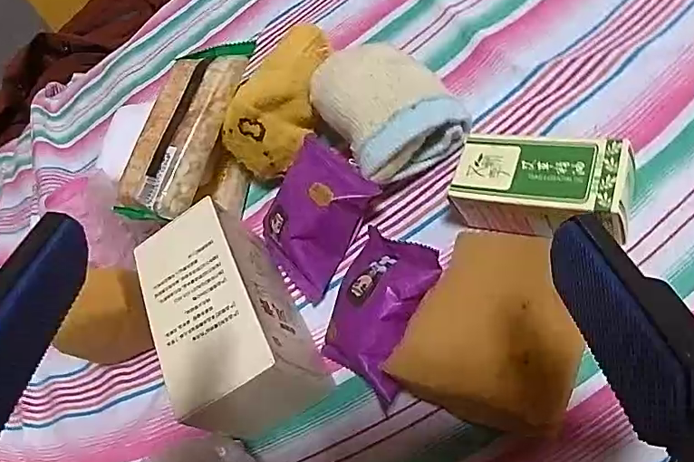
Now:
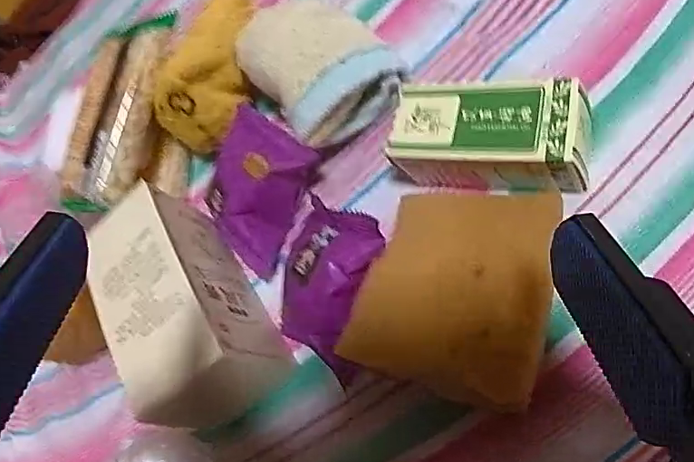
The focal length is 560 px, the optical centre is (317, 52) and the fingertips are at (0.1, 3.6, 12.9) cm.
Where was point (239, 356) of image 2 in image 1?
[288, 368]
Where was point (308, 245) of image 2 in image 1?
[366, 271]
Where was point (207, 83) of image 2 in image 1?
[276, 113]
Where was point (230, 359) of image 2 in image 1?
[280, 369]
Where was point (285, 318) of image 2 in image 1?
[330, 338]
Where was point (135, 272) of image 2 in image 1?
[192, 280]
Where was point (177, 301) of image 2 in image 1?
[232, 311]
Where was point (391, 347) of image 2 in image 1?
[440, 369]
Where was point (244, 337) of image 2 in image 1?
[292, 352]
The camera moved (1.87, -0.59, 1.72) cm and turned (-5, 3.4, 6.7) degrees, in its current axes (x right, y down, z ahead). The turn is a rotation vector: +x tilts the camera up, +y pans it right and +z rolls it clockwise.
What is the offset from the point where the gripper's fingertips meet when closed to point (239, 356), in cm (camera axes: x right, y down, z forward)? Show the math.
Same point in image 1: (288, 368)
Lens distortion: too large to triangulate
Depth by eye ~ 17.6 cm
Right of the camera ~ -2.7 cm
Down from the camera ~ 10.8 cm
Offset = (right, down, depth) - fingertips = (-2.7, 10.8, 17.6) - (0.1, 3.6, 12.9) = (-2.8, 7.2, 4.7) cm
Would closing now pinch that exact spot? no
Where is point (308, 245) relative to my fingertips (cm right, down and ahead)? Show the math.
Same point in image 1: (366, 271)
Lens distortion: too large to triangulate
Depth by eye ~ 19.6 cm
Right of the camera ~ -0.3 cm
Down from the camera ~ 7.1 cm
Offset = (right, down, depth) - fingertips = (-0.3, 7.1, 19.6) - (0.1, 3.6, 12.9) = (-0.4, 3.5, 6.7) cm
Would closing now pinch that exact spot? no
